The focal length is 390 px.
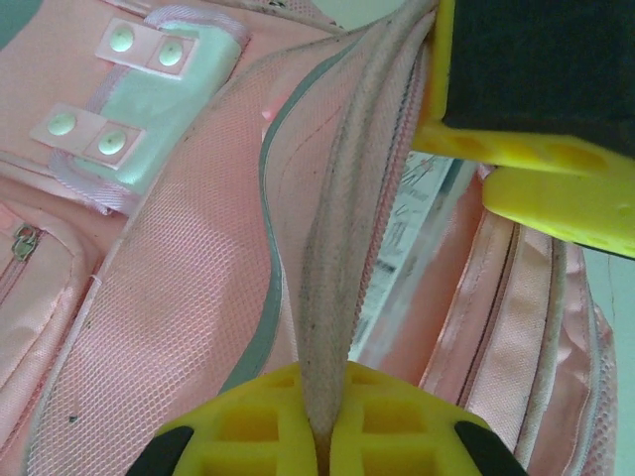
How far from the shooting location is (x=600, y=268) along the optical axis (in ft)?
0.997

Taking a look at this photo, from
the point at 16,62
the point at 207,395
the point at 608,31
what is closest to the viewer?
the point at 608,31

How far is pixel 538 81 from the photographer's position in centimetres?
6.4

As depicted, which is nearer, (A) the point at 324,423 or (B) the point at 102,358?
(A) the point at 324,423

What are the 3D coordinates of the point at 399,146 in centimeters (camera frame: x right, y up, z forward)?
(1.6, 1.8, 7.9)

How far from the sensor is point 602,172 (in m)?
0.067

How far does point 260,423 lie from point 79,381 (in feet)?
0.368

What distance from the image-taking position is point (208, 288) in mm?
154

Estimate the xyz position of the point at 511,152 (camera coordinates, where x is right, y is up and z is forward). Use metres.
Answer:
(0.038, 0.017, 0.077)

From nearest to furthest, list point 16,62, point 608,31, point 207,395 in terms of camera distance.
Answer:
point 608,31, point 207,395, point 16,62

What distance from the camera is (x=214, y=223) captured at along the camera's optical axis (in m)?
0.162

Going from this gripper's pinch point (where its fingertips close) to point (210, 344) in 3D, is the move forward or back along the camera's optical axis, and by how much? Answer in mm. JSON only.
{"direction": "forward", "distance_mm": 54}

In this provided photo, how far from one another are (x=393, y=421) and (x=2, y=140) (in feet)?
0.779

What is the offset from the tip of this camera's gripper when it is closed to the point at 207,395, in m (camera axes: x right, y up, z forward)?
(-0.042, -0.023, 0.049)

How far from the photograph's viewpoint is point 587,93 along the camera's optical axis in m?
0.058

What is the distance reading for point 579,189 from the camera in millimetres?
124

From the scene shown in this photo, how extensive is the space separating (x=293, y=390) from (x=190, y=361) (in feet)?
0.267

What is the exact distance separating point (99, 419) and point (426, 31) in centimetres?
16.3

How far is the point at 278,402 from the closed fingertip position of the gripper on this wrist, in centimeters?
2.4

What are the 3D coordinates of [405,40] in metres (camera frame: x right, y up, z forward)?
(0.018, 0.041, 0.081)

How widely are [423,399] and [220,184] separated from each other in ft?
0.412

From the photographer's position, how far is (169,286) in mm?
155

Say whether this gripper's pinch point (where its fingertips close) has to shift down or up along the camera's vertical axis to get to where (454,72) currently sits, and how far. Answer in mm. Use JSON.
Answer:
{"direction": "up", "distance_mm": 67}

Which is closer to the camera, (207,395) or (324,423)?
(324,423)

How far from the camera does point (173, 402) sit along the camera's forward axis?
14.0cm

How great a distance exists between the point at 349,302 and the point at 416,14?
0.062m
